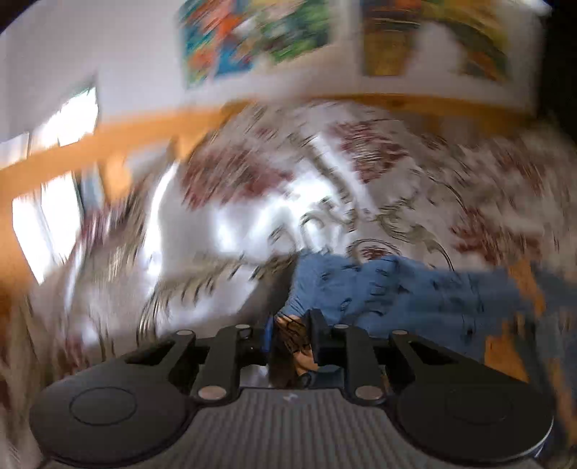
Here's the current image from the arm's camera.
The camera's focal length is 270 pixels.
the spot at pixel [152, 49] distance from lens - 681 mm
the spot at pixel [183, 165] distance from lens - 319 mm
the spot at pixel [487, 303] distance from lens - 194 mm
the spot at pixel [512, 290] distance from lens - 195 mm
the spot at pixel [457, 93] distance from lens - 605 mm
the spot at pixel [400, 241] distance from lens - 312 mm
